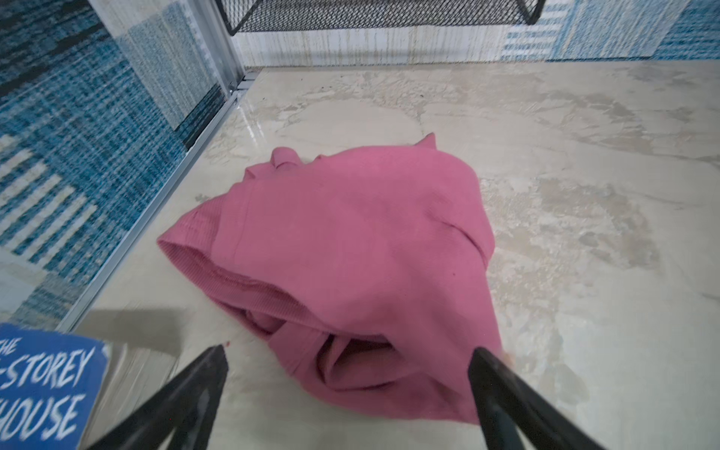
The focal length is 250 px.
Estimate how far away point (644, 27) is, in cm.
33.3
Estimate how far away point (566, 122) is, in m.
0.274
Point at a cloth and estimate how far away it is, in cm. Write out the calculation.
Pixel: (341, 250)
Edge pixels: (208, 295), (485, 276)
Size in the image = √((485 − 208)² + (295 − 276)²) = 278 px
Actual size ≈ 16.8 cm
Depth = focal length × actual size ÷ size in the image = 250 × 16.8 ÷ 278 = 15.1 cm
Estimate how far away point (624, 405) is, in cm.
13.7
